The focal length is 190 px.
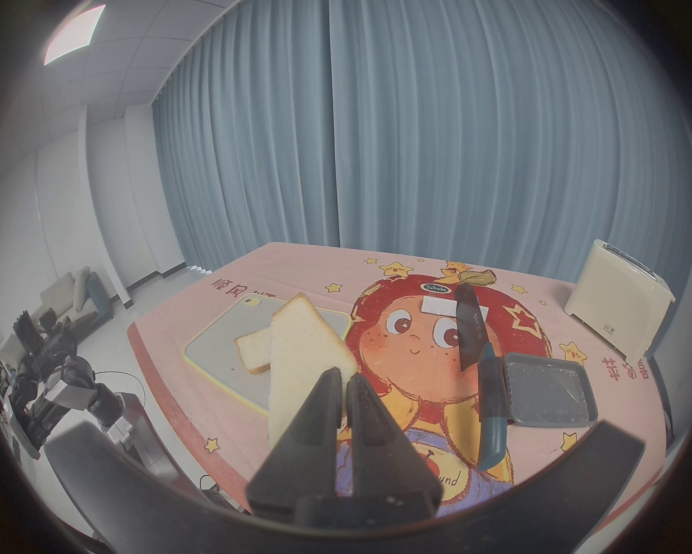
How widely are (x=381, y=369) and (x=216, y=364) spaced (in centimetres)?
24.1

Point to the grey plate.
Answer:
[549,383]

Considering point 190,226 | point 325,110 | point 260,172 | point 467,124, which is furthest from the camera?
point 190,226

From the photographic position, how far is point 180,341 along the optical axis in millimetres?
272

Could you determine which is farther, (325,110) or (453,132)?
(325,110)

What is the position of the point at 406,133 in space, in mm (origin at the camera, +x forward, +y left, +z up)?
(746, -291, 701)

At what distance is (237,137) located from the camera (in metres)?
1.101

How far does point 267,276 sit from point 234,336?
8.57 inches

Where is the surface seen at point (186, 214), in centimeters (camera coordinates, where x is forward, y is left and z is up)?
(192.3, 210.3, 83.1)

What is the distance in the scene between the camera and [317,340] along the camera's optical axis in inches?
3.93

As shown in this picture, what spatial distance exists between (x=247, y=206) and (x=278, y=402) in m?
1.654

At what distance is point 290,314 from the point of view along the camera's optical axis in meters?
0.115

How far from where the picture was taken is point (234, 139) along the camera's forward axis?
1131 mm

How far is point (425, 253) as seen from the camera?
995 mm

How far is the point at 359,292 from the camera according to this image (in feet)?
1.270

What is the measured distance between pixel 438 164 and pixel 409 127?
0.226 meters

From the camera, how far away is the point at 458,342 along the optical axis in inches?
9.85
